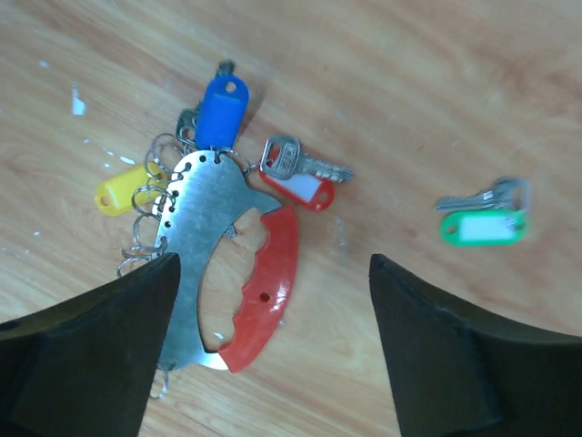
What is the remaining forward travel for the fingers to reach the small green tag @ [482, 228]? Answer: 49 mm
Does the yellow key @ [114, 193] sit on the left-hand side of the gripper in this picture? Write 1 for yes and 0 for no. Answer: 1
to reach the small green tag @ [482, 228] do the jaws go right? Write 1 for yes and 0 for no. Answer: 1
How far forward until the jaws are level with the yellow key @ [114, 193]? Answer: 68 mm
